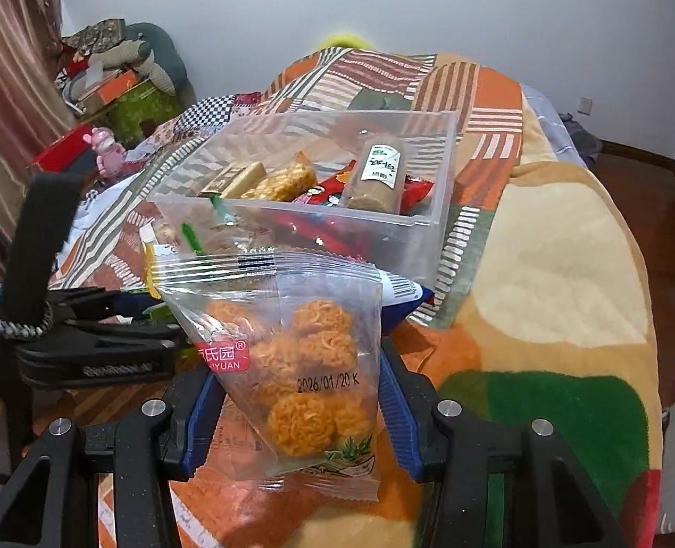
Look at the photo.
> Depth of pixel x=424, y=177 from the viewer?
30.9 centimeters
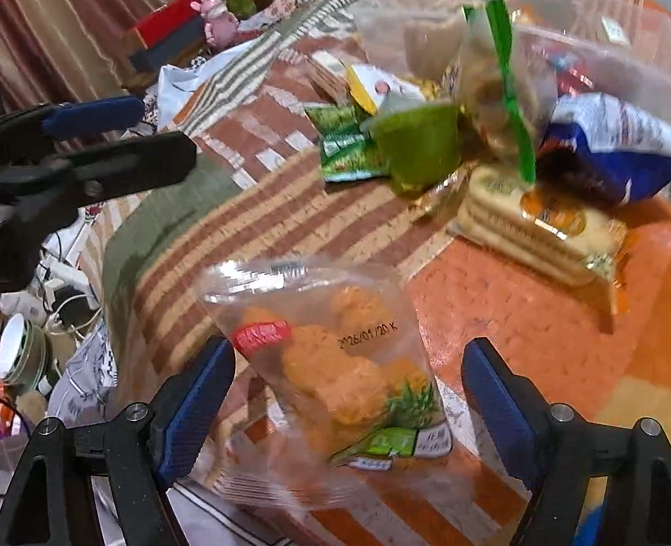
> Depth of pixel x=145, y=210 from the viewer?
22.1 centimeters
